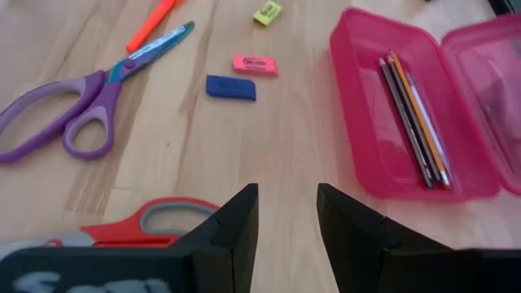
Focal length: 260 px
Q: Of the purple scissors near <98, 86> or the thin dark pencil near <415, 145>, which would a right-moving sweep hit last? Format: JSON
A: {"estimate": "the thin dark pencil"}
Q: If the robot finishes with the thin dark pencil near <415, 145> and moves on to the orange marker near <142, 35>, is its sideways motion in the image to the left or right? Format: JSON
A: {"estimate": "left"}
Q: Between the orange marker near <142, 35> and the image centre, which has the larger pixel x-coordinate, the object or the centre? Format: JSON
A: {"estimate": "the centre"}
Q: Turning the photo 90 degrees so its right edge becomes the bottom, would the purple scissors near <98, 86> be above or below the gripper? Format: JSON
A: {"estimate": "above"}
